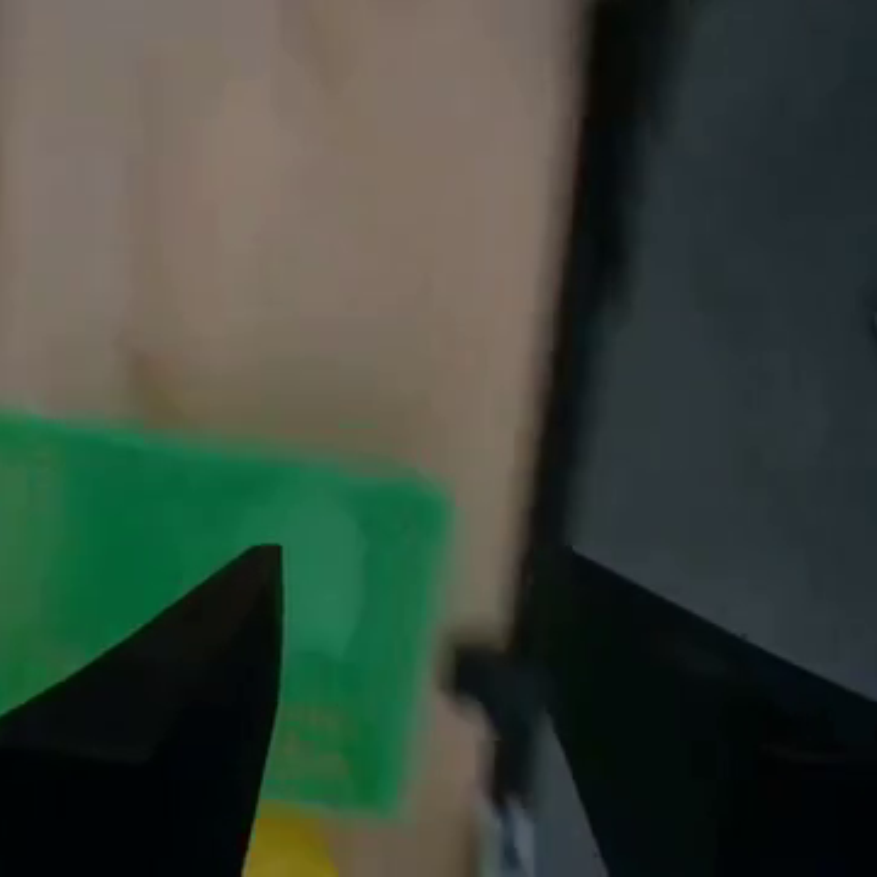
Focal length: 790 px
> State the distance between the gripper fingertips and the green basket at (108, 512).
21.2 centimetres
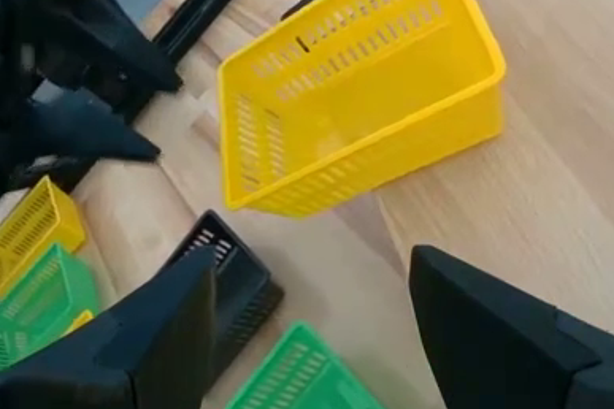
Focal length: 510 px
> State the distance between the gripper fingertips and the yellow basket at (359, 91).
23.8 centimetres
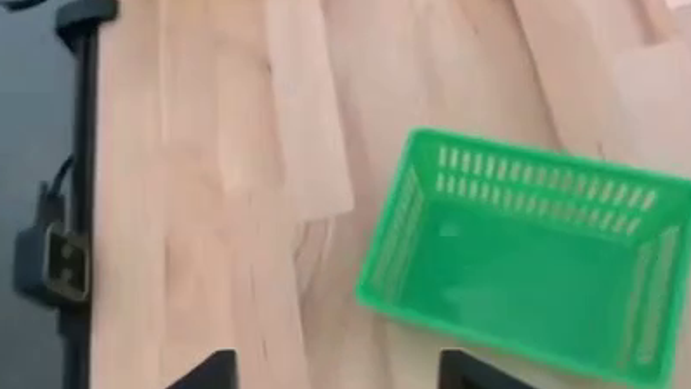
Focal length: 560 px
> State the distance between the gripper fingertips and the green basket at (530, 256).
27.0 centimetres
